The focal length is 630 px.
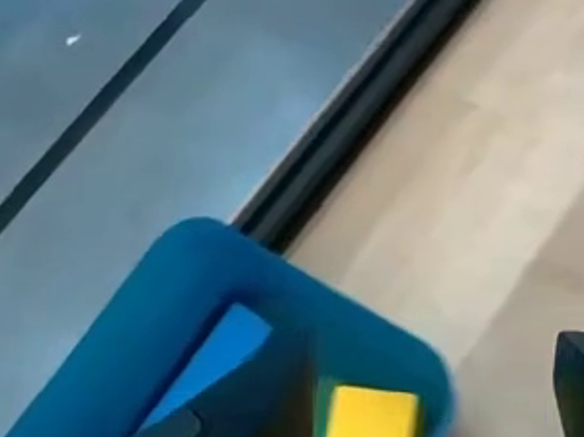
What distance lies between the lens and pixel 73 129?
169.9 cm

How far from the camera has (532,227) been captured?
0.860 ft

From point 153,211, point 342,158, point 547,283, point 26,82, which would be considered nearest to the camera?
point 547,283

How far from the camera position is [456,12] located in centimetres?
32.5

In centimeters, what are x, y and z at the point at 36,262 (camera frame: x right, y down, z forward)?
(-57.9, 10.3, 151.3)

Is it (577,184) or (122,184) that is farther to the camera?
(122,184)

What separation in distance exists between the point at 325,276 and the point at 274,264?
0.209ft

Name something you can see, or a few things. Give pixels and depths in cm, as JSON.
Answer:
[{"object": "yellow block", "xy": [372, 434], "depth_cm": 21.4}, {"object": "teal tray", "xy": [172, 311], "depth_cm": 25.9}]

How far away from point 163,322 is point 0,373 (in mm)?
1298

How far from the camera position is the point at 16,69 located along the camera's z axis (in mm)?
1907

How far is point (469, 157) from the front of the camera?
0.946ft

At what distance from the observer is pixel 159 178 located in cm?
150.3

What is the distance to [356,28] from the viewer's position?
151.9 centimetres

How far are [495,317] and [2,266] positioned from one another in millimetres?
1498

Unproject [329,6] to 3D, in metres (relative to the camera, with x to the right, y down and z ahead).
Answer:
(0.097, -0.523, 1.588)

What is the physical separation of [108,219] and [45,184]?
0.813ft

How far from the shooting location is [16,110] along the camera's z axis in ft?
5.963

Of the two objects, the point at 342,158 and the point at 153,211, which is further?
the point at 153,211
